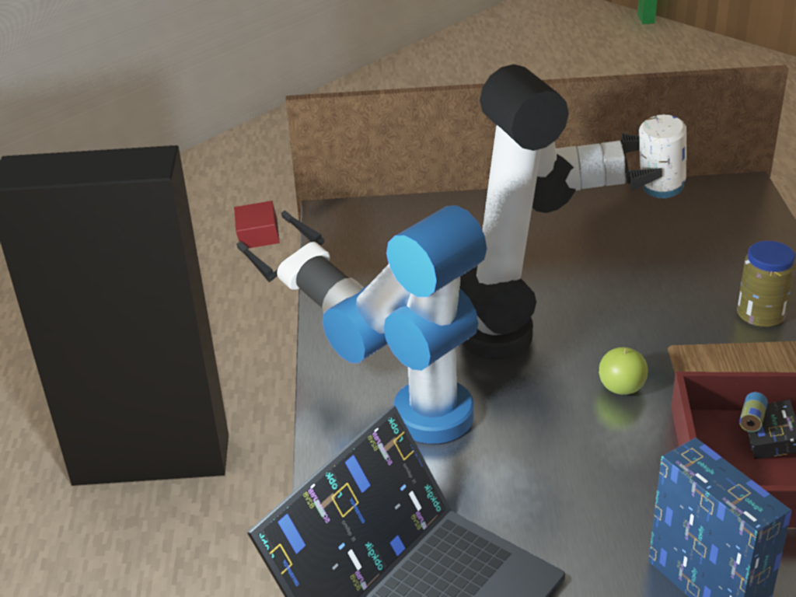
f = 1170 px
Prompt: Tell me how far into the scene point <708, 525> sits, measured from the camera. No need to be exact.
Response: About 5 feet.

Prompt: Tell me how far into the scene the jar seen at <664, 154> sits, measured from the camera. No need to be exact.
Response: About 6 feet.

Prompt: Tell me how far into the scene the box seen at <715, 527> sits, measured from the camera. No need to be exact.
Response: About 5 feet.

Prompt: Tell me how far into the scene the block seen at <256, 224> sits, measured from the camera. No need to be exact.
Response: About 7 feet.

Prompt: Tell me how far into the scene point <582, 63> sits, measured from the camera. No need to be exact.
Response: About 15 feet.

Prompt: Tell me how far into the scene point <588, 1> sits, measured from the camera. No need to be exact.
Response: About 16 feet.

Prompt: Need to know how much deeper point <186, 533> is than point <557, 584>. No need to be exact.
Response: About 3 feet.

